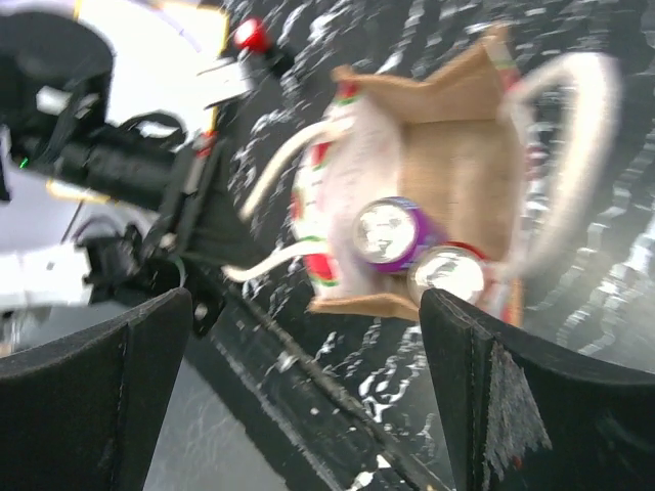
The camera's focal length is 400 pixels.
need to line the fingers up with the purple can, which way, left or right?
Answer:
Right, no doubt.
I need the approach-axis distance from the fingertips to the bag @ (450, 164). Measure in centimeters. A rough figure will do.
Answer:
Estimated 25 centimetres.
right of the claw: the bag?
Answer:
Yes
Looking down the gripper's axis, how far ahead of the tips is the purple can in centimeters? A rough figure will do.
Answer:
Looks like 14 centimetres.
